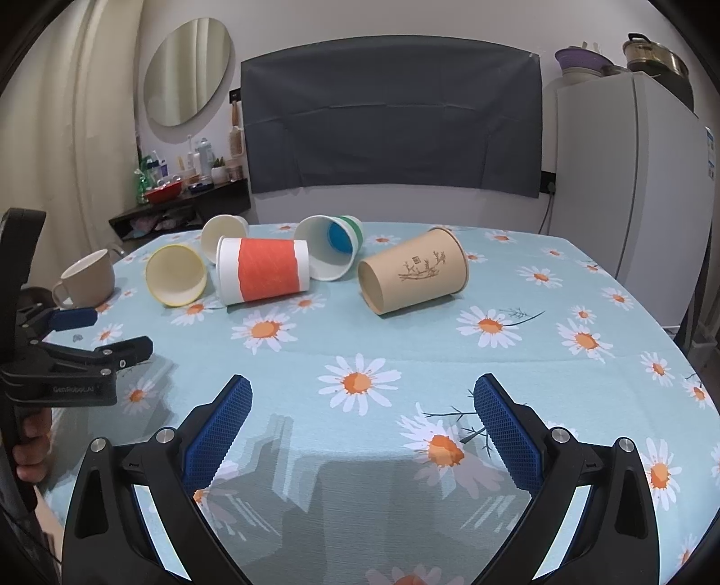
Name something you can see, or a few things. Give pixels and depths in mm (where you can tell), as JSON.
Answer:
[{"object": "kraft cup", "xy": [414, 275], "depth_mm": 228}, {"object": "round table", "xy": [585, 405], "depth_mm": 140}, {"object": "white fridge", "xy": [630, 194]}]

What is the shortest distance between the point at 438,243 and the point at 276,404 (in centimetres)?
18.8

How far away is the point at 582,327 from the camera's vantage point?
0.711 ft

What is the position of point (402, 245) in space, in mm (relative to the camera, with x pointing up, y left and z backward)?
(50, -39, -248)

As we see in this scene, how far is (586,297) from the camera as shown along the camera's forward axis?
10.40 inches

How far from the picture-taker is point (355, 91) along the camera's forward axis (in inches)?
30.85

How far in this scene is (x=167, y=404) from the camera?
0.16 meters

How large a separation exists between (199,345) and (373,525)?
203 mm

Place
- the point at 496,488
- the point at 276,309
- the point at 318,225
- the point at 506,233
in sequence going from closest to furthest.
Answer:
the point at 496,488 → the point at 276,309 → the point at 318,225 → the point at 506,233

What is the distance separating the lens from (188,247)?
0.26 metres

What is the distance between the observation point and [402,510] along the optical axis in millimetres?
106

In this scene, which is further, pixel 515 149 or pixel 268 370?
pixel 515 149

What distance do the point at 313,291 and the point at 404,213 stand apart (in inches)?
31.31

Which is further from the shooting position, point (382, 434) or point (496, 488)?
point (382, 434)

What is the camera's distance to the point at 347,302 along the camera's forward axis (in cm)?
27.4

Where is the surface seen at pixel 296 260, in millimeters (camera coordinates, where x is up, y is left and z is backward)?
(38, 61, -262)

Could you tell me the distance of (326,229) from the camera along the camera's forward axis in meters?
0.34

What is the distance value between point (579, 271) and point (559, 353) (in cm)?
23.6
